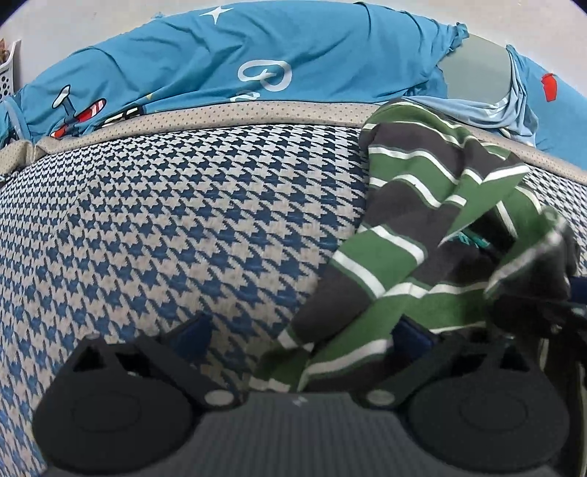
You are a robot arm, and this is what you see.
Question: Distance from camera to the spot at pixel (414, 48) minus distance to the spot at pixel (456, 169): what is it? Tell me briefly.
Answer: By about 3.7 inches.

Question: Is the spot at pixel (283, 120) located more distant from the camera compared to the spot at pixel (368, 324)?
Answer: Yes.

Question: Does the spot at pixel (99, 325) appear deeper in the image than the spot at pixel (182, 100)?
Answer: No.

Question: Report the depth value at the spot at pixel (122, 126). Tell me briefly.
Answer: Approximately 12.3 inches.

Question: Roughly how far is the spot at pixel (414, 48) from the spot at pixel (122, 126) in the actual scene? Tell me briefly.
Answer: Looks like 16.7 inches.

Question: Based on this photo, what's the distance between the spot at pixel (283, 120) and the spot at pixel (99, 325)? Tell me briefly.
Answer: ~11.6 inches

